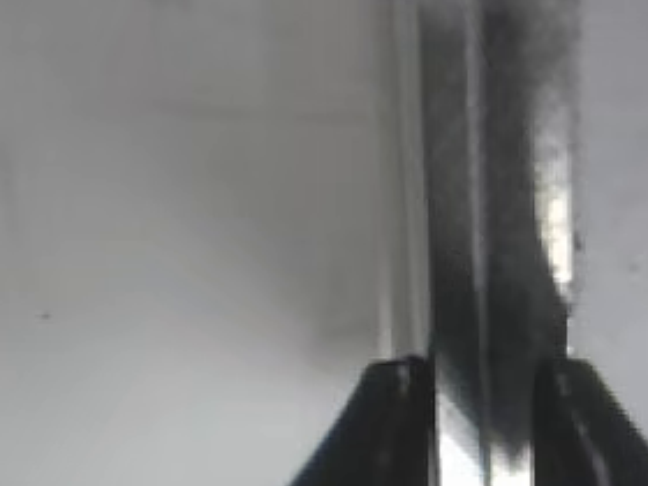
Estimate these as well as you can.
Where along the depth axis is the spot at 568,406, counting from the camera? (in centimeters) 10.4 cm or so.
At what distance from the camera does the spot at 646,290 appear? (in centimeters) That's 12.4 cm.
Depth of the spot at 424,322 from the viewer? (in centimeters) Approximately 12.4 cm.
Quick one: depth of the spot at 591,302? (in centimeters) The spot at 591,302 sits about 12.5 cm away.
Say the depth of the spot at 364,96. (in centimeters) Looks like 11.8 cm.
